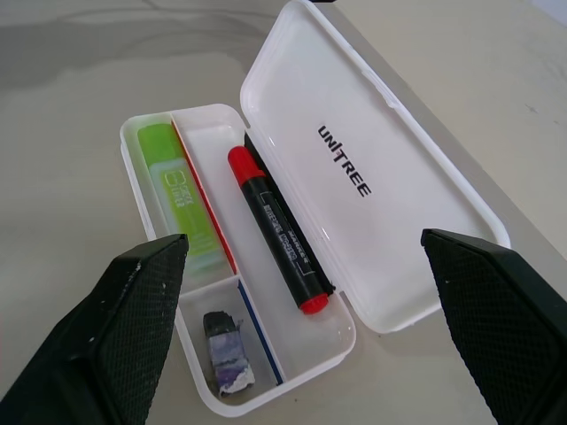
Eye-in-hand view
Judging by the image, how wide do you think the green marker is? In cm, please. Tell me briefly.
The breadth of the green marker is about 2.7 cm.
Quick one: depth of the case near (x=363, y=179)? In cm, please. Answer in a sentence.
Judging by eye, the case near (x=363, y=179) is 22.1 cm from the camera.
